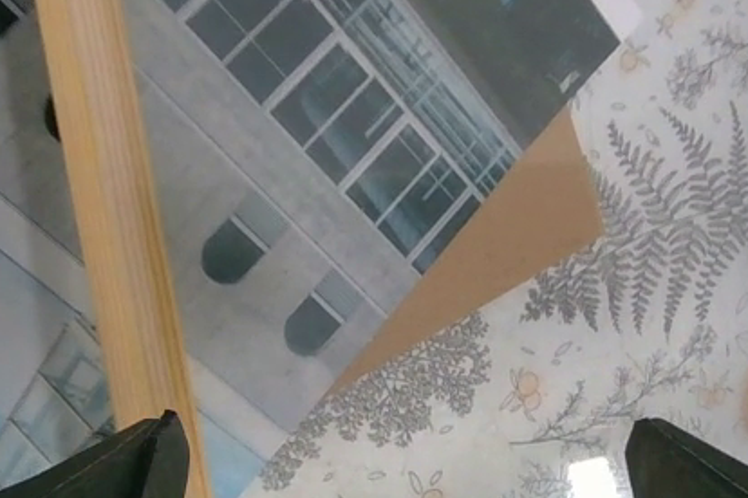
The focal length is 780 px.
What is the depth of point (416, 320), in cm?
28.3
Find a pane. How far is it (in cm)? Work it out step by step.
Position in the image: (389, 172)
Edge pixels: (361, 207), (420, 137)
Apparent size = √((420 − 361)² + (207 − 137)²) = 92 px
True size ≈ 3.3 cm
Depth = focal length × true size / apparent size = 780 × 3.3 / 92 = 28.0 cm
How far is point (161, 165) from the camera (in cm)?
23.4
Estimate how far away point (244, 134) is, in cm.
24.4
